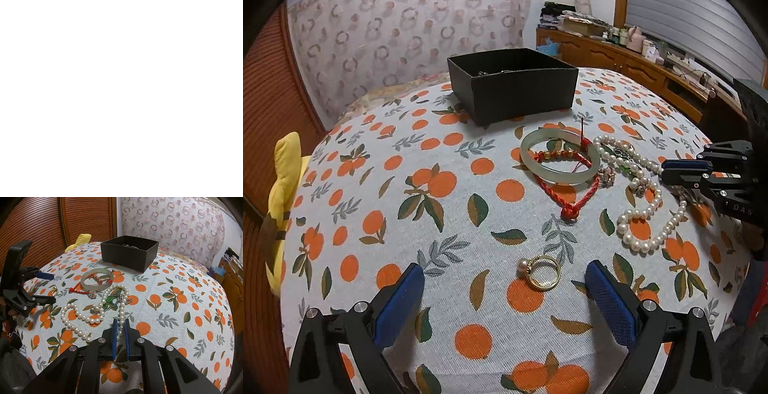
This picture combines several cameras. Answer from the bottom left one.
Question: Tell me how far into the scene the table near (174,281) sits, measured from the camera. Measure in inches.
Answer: Somewhere near 7.6 in.

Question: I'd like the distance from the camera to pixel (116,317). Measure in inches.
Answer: Looks like 5.4 in.

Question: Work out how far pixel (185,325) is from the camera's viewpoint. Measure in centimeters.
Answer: 12.2 cm from the camera.

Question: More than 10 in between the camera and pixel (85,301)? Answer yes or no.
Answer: No

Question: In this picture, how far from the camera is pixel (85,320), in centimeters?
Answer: Roughly 13.5 cm.

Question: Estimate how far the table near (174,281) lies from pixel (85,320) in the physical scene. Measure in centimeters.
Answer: Estimated: 20.4 cm.

